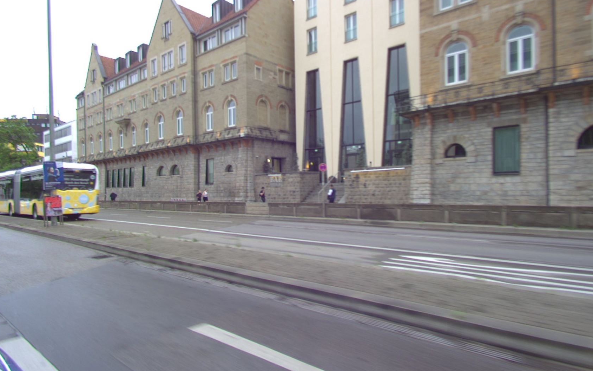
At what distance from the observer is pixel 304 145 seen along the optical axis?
3159 cm

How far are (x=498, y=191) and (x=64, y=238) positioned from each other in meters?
18.7

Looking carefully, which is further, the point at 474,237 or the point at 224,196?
the point at 224,196

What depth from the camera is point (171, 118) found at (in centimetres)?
3527

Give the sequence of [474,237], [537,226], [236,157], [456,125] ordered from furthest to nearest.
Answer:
[236,157]
[456,125]
[537,226]
[474,237]

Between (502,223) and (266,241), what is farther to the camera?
(502,223)

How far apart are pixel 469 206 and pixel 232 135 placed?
1952 centimetres

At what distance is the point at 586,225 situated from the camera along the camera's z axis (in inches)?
493

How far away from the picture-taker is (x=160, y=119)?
122 ft

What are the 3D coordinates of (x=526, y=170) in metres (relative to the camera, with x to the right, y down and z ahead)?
(10.74, -0.66, 16.86)

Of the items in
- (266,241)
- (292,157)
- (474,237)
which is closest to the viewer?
(266,241)

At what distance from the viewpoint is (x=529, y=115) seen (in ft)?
55.5

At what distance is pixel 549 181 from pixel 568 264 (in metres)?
10.6

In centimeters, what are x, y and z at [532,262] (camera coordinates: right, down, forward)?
(500, 160, 766)

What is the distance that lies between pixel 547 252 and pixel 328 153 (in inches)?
848

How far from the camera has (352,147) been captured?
28.9 metres

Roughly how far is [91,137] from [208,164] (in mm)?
28108

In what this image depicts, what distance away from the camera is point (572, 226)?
12799 millimetres

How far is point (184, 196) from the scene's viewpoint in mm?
33356

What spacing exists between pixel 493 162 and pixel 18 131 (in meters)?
85.9

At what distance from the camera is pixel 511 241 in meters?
11.1

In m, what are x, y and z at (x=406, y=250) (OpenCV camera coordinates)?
(2.89, 1.67, 9.37)
